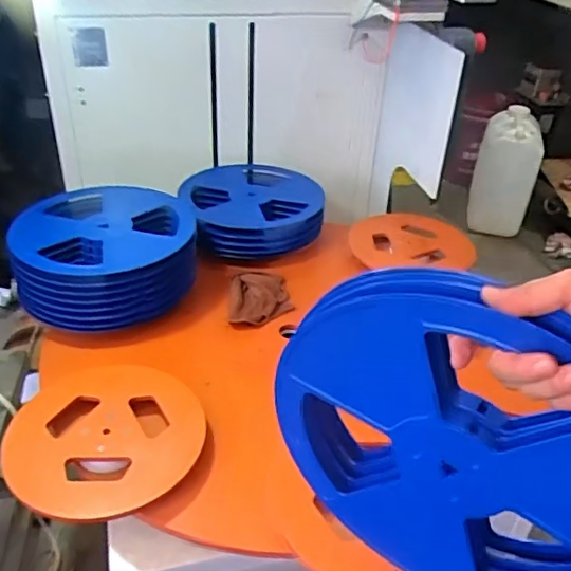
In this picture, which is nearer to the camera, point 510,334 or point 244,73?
point 510,334

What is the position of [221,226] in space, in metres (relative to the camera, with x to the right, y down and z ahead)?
(-0.133, -0.122, 1.259)

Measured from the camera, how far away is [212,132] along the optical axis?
4.876ft

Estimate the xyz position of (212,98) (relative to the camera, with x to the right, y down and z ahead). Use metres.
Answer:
(-0.178, -0.452, 1.465)

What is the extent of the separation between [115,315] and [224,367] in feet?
0.734

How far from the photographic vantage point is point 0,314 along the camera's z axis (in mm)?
1975

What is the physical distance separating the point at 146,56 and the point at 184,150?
0.763ft

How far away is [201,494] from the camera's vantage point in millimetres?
808

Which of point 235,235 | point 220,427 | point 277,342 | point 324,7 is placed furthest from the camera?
point 324,7

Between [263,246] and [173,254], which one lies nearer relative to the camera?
[173,254]

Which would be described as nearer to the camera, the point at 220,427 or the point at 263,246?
the point at 220,427

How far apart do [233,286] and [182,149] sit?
0.483 metres

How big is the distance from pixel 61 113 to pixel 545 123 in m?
2.076

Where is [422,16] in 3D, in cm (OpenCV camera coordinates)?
(28.7, -56.4, 126.8)

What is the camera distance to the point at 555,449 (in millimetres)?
422

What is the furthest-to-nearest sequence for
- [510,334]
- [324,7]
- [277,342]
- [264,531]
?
[324,7]
[277,342]
[264,531]
[510,334]

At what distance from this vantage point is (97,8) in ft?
4.296

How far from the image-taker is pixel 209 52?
4.662ft

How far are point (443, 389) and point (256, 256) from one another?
0.866 metres

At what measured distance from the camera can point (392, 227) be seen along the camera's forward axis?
1.409 metres

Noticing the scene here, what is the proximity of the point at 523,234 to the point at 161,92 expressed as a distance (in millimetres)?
1631

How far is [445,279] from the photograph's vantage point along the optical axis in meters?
0.419

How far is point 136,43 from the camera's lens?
1384 millimetres
